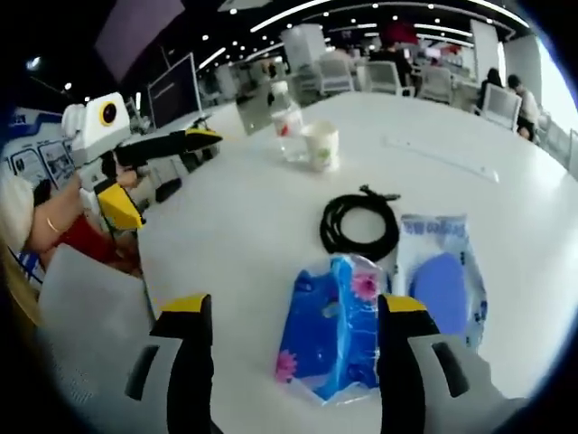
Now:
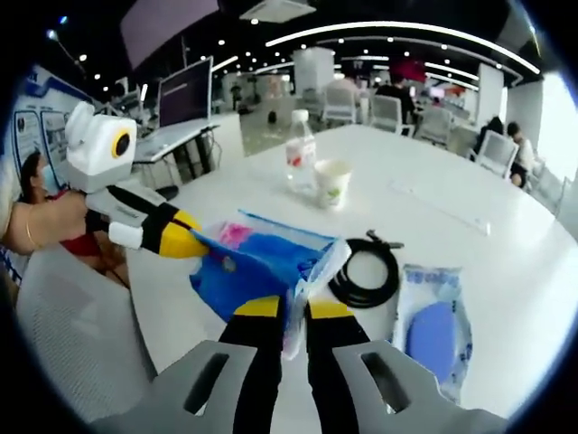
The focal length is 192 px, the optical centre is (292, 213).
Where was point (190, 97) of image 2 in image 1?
[178, 94]
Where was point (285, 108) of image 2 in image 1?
hidden
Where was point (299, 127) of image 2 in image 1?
[280, 98]
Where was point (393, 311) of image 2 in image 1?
[392, 264]
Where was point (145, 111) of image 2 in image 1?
[143, 119]
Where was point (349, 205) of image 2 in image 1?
[343, 165]
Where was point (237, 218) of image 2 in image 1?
[238, 193]
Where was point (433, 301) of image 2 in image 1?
[437, 252]
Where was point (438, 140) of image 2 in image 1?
[440, 99]
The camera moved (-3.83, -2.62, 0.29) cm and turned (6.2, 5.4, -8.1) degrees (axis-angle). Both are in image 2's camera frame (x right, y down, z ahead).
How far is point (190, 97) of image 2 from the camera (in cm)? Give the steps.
In image 1: (178, 94)
Lens distortion: too large to triangulate
Depth by eye ≈ 50.4 cm
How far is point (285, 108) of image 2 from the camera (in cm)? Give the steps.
In image 1: hidden, so can't triangulate
Depth by eye ≈ 394.7 cm
